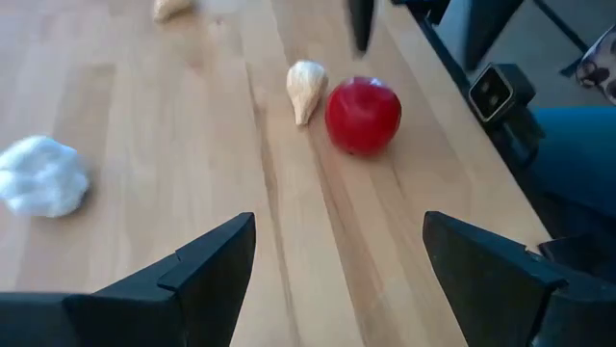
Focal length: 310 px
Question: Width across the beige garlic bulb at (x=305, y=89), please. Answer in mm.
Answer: 35

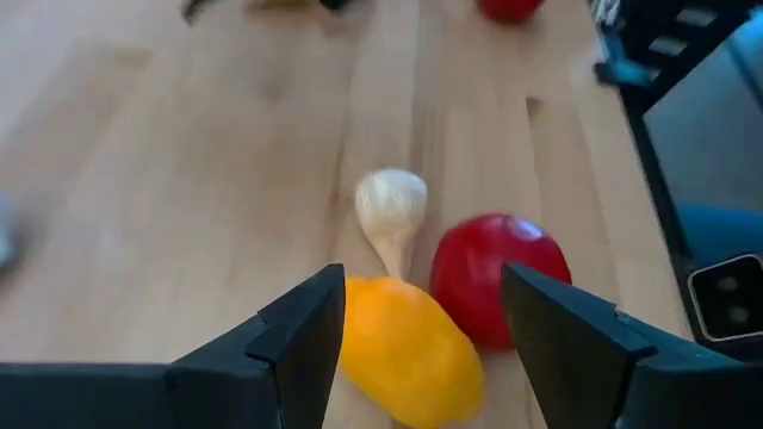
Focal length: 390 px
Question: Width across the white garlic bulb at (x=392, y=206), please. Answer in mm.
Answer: 36

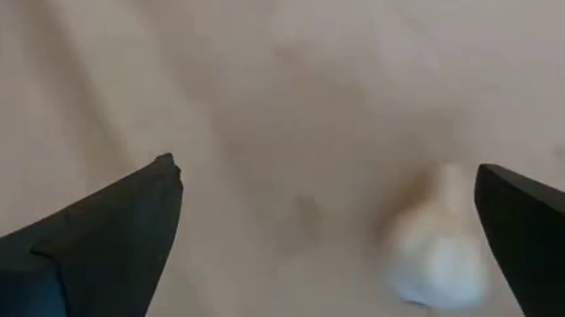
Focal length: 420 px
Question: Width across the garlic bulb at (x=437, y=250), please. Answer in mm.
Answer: 45

